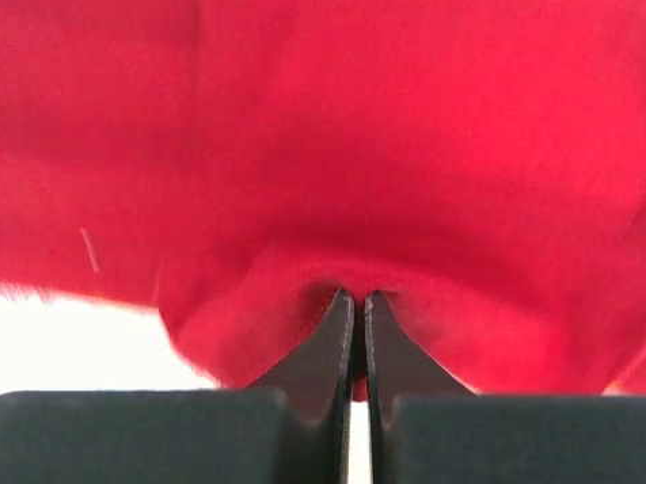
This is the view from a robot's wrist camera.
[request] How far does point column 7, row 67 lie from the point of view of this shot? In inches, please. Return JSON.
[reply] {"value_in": 9}
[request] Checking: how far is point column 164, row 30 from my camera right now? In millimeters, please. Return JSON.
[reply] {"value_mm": 211}
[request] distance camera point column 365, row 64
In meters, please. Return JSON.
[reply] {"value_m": 0.22}
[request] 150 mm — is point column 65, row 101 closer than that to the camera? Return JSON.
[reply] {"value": false}
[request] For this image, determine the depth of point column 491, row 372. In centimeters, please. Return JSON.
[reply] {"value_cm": 25}
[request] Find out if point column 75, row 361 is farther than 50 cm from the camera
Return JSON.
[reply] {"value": false}
